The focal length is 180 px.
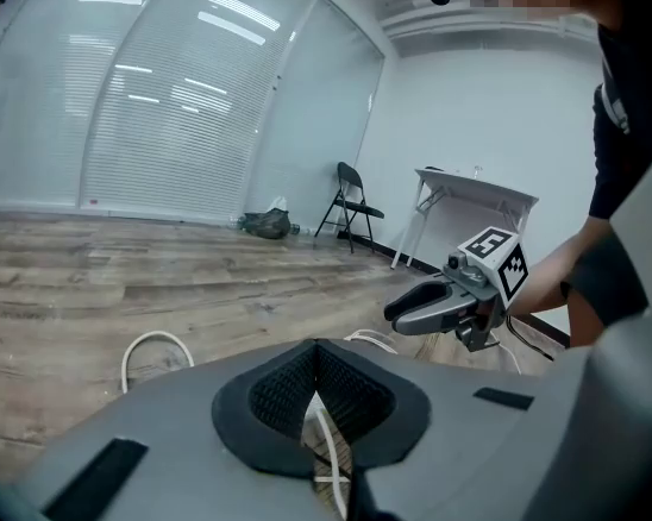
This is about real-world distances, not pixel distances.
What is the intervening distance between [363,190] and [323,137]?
723 mm

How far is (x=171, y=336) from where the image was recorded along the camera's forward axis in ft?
0.862

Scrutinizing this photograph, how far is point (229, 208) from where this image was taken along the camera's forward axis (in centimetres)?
114.7

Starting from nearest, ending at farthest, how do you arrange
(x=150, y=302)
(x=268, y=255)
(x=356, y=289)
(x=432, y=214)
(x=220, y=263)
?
1. (x=150, y=302)
2. (x=220, y=263)
3. (x=356, y=289)
4. (x=268, y=255)
5. (x=432, y=214)

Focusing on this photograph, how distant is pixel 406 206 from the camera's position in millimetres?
1688

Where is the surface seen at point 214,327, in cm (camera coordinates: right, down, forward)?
(-23.9, 15.0, 33.9)

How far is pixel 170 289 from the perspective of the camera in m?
0.382

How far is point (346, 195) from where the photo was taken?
6.132 feet

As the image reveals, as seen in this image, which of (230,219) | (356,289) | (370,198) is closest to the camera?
(356,289)

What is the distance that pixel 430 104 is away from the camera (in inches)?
54.53

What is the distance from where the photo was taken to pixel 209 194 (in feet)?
3.346

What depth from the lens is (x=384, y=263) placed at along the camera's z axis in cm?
143.8

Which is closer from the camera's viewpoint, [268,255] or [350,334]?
[350,334]

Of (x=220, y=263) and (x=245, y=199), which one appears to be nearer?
(x=220, y=263)

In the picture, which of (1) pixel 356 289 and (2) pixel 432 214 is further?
(2) pixel 432 214

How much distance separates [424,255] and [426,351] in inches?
50.77

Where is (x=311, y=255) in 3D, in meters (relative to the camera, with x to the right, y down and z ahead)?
(-0.089, -0.032, 1.073)

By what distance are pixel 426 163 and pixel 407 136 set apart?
1.340 ft

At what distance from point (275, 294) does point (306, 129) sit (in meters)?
1.399

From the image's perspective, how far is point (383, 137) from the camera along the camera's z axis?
69.83 inches

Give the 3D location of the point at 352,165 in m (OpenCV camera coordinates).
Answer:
(0.298, -1.013, 1.777)

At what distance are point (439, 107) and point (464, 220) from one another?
4.025 ft

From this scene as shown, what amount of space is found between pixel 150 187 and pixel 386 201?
6.637 feet
